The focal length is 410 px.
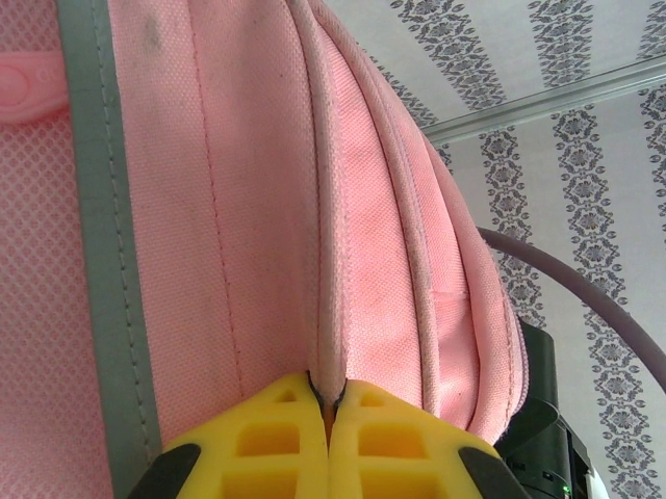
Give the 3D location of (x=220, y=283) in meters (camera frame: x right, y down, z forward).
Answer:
(-0.025, 0.007, 0.098)

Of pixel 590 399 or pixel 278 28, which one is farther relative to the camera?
pixel 590 399

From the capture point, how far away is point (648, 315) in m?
0.696

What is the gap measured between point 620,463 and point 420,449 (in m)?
0.889

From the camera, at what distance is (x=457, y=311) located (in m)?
0.143

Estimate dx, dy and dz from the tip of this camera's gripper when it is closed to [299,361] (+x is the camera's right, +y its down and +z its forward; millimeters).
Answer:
(-7, -9, 1)

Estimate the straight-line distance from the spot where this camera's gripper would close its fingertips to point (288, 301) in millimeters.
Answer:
25

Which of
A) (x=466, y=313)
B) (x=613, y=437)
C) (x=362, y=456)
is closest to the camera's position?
(x=362, y=456)

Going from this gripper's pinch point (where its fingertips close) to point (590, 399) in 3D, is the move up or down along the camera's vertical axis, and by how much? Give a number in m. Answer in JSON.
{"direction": "down", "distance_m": 0.234}

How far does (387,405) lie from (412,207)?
0.202 ft

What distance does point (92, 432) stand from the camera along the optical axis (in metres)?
0.087

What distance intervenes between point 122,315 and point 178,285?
1.4 centimetres

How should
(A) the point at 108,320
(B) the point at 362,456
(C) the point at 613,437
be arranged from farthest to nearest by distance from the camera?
1. (C) the point at 613,437
2. (A) the point at 108,320
3. (B) the point at 362,456

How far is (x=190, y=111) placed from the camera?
0.099 metres

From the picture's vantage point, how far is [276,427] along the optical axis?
0.235 feet

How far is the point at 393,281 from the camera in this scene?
0.384ft

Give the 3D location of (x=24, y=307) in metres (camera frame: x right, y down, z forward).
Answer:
(-0.062, 0.011, 0.084)

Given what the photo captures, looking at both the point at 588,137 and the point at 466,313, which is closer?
the point at 466,313

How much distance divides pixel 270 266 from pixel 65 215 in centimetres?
4.5

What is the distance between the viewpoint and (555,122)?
77.2 cm

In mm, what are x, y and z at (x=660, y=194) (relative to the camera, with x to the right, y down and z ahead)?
(568, -99, 688)

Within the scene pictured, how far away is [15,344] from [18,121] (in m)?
0.046

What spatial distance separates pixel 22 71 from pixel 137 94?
0.022m

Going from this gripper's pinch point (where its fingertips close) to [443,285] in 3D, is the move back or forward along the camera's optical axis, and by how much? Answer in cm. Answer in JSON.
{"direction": "forward", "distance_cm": 4.2}

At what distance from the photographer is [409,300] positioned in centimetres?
11.9

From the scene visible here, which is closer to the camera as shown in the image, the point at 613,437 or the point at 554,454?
the point at 554,454

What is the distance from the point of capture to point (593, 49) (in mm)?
625
